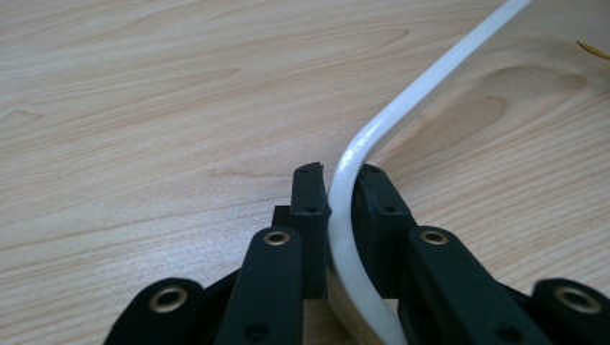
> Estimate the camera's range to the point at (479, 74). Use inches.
6.3 in
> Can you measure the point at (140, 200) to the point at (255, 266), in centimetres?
7.9 cm
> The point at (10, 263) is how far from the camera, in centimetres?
10.7 cm
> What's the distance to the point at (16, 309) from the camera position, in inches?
3.9 in
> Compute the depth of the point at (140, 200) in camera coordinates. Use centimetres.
12.0 cm
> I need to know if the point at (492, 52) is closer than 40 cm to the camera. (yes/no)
Yes
